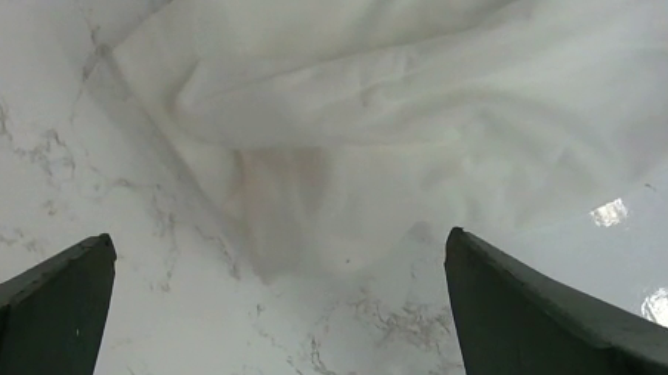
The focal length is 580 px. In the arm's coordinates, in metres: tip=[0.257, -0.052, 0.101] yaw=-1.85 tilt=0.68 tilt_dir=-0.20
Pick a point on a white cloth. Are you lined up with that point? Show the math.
White cloth: pixel (470, 22)
Where the gripper would land if lowered vertically: (292, 179)
Error right in the picture ≈ 0.069 m
Error up in the picture ≈ 0.061 m
Picture right, in the arm's axes = (cos(yaw), sin(yaw)) = (cos(-1.85), sin(-1.85)) = (-0.276, -0.961)
Picture up, in the arm's axes = (-sin(yaw), cos(yaw)) = (0.961, -0.276)
Move = error right × picture right + error up × picture up = 0.069 × (-0.276, -0.961) + 0.061 × (0.961, -0.276) = (0.040, -0.083) m
Target = tip + move = (0.257, -0.052) + (0.040, -0.083) = (0.297, -0.135) m
Length of the move = √(0.040² + (-0.083)²) = 0.092 m
Lined up (within 0.02 m)? 0.092 ≥ 0.02, so no
